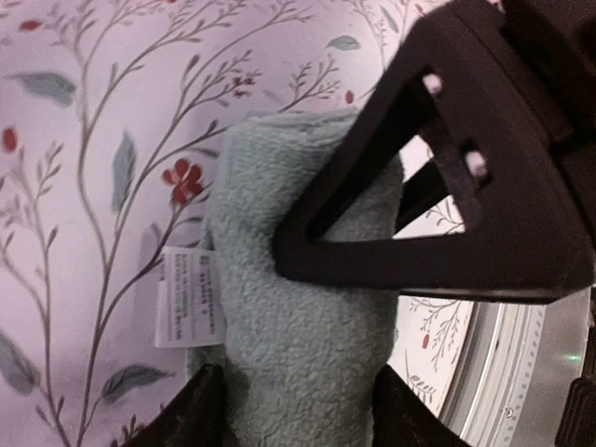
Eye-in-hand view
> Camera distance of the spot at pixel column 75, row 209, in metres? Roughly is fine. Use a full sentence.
The camera sees the spot at pixel column 75, row 209 at a depth of 0.09 m.
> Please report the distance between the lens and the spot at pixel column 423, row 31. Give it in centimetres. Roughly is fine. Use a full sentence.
The range from the camera to the spot at pixel column 423, row 31 is 6 cm.
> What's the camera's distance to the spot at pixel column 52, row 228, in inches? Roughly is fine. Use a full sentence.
The distance from the camera to the spot at pixel column 52, row 228 is 3 in.
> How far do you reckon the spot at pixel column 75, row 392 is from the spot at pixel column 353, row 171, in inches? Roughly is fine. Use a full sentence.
A straight line from the spot at pixel column 75, row 392 to the spot at pixel column 353, row 171 would be 4 in long.
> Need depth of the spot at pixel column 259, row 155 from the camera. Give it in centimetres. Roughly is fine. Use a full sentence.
The estimated depth of the spot at pixel column 259, row 155 from the camera is 8 cm.
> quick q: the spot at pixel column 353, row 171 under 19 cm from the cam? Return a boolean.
true
